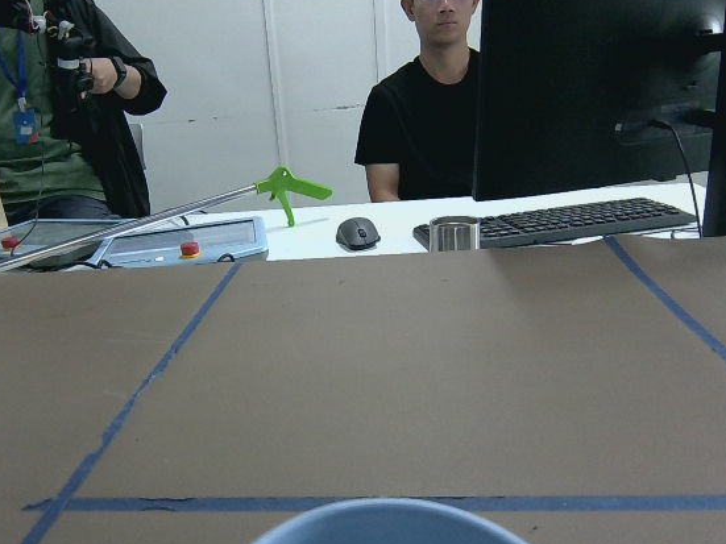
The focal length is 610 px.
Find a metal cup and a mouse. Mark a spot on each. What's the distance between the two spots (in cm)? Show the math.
Metal cup: at (451, 232), depth ≈ 69.2 cm
Mouse: at (357, 232), depth ≈ 104.5 cm
Gap across the image ≈ 9.5 cm
Depth gap = 104.5 - 69.2 = 35.3 cm
Straight-line distance = sqrt(gap across the image^2 + depth gap^2) = sqrt(9.5^2 + 35.3^2) = 36.6 cm
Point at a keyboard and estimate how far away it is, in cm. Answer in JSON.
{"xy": [627, 215], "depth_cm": 101.8}
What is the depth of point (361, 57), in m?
2.38
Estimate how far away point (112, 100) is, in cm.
171.4
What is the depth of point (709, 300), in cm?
48.9
